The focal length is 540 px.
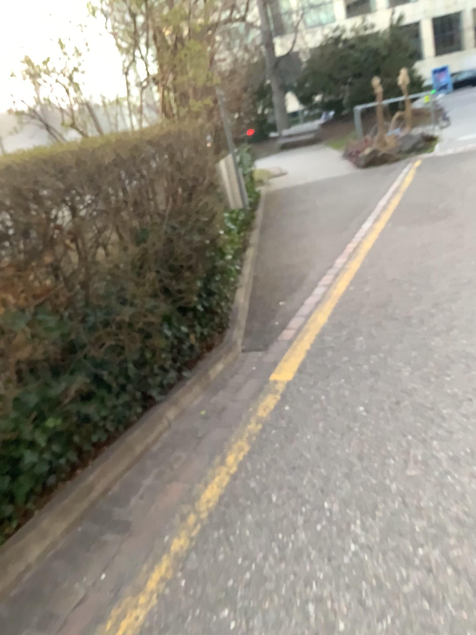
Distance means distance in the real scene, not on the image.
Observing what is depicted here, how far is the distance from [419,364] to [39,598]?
2.07 meters

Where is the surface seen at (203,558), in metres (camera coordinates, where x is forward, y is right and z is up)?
(1.92, -0.12, -0.89)

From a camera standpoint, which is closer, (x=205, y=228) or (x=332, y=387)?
(x=332, y=387)

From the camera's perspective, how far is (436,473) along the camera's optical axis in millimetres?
2035

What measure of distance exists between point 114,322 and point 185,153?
3.76 ft

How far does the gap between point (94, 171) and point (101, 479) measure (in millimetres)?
1368

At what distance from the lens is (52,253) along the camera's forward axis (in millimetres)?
2193

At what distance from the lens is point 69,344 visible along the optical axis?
2314mm

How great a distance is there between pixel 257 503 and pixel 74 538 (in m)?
0.76

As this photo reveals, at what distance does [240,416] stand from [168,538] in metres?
0.86

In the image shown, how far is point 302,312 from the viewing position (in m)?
4.06

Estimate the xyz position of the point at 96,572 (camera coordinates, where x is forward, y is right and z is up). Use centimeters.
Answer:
(198, -52, -97)

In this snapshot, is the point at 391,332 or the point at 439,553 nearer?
the point at 439,553

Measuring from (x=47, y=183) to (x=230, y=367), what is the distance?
1.66 m

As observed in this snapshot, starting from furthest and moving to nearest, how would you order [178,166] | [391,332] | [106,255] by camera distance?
[391,332] > [178,166] > [106,255]

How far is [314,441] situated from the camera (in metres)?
2.44

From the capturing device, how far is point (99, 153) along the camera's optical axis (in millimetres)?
2396

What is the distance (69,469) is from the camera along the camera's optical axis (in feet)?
7.81

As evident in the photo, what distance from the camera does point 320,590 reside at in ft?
5.49

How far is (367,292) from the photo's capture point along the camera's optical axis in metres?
4.16

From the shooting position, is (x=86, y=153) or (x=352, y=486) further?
(x=86, y=153)

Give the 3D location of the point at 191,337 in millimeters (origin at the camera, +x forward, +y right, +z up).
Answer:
(3254, -279, -163)

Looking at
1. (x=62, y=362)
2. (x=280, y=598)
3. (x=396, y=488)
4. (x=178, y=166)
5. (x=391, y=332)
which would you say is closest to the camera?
(x=280, y=598)
